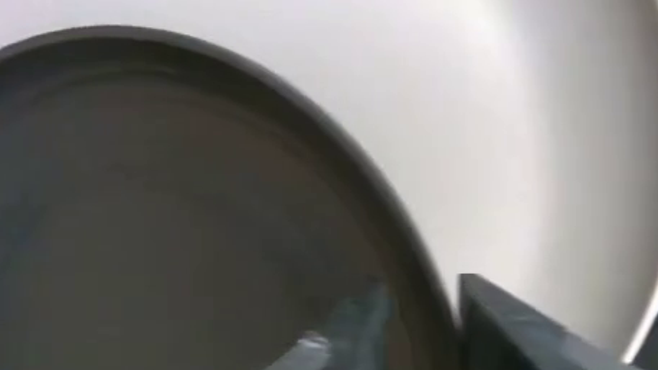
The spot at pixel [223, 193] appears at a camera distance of 5.0 inches.
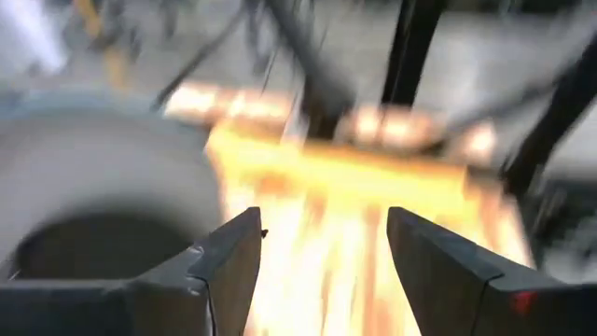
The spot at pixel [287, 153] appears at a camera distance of 23.5 inches.
